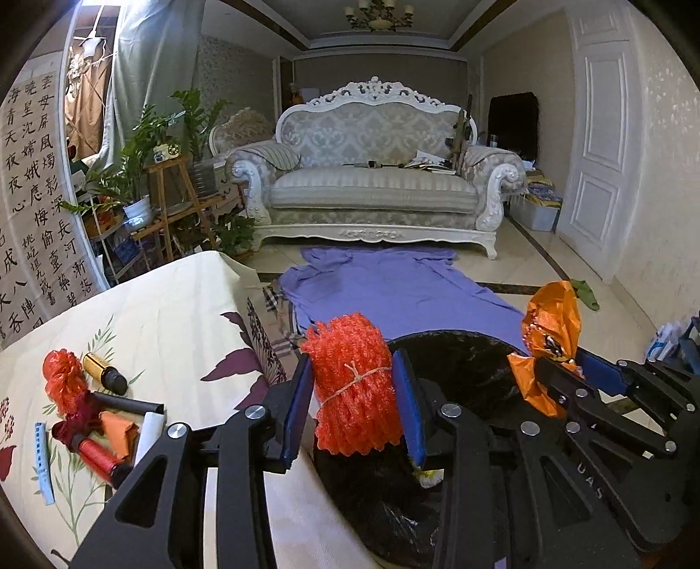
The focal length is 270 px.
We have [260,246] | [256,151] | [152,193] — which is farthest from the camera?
[260,246]

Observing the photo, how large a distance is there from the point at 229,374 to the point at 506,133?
3932 mm

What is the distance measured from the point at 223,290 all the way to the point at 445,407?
0.897 feet

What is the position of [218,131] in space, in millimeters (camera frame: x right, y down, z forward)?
(-1579, -1900, 2415)

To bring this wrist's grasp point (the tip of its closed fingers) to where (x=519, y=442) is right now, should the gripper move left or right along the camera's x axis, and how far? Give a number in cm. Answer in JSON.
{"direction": "right", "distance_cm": 4.7}

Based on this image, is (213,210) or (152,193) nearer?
(152,193)

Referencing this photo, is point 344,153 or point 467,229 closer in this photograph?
point 467,229

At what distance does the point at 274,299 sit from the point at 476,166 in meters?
1.40

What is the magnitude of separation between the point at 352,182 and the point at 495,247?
111.1cm

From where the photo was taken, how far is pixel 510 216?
232.0cm

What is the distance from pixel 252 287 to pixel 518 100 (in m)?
3.72

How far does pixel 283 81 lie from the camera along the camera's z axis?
374.1 cm

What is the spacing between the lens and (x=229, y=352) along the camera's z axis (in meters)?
0.21

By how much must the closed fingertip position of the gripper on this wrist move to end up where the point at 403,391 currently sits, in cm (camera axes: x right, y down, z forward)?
(1.8, 0.0, -3.9)

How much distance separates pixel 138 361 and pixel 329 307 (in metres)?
1.03

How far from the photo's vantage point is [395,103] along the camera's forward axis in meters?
1.77

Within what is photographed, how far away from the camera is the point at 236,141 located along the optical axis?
267.5 centimetres

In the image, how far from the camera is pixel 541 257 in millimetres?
1653

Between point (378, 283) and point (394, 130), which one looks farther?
point (394, 130)

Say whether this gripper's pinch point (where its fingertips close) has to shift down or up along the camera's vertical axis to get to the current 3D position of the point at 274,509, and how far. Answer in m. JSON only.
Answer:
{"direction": "down", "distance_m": 0.084}

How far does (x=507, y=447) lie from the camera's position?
6.0cm

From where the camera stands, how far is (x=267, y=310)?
122.4 cm

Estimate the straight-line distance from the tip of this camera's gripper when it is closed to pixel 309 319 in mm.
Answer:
1055

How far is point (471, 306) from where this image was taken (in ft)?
3.94

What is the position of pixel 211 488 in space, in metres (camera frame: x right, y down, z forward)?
(-0.081, 0.111, 0.107)

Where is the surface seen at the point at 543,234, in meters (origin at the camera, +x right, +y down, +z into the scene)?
(1.781, -0.561, 2.021)

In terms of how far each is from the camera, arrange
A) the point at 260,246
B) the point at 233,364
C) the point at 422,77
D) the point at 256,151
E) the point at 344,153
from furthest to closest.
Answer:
the point at 422,77
the point at 344,153
the point at 260,246
the point at 256,151
the point at 233,364
